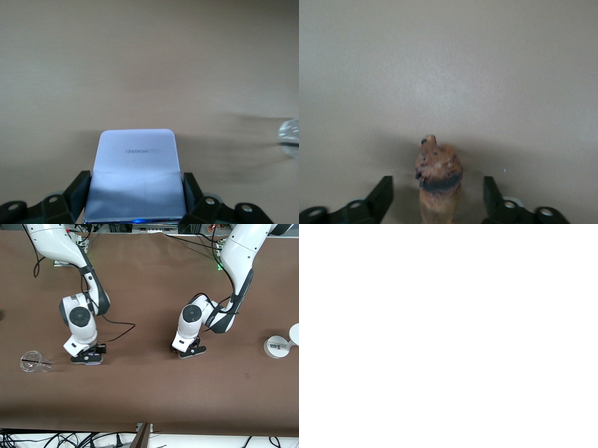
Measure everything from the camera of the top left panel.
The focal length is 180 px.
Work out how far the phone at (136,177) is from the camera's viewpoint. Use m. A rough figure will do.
Around 0.14 m
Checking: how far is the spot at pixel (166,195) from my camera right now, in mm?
Around 131 mm
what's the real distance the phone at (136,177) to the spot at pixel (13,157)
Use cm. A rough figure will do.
Around 17 cm
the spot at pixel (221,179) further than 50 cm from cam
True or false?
False
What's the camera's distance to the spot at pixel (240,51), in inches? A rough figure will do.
Around 11 in
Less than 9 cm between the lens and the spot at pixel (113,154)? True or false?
False
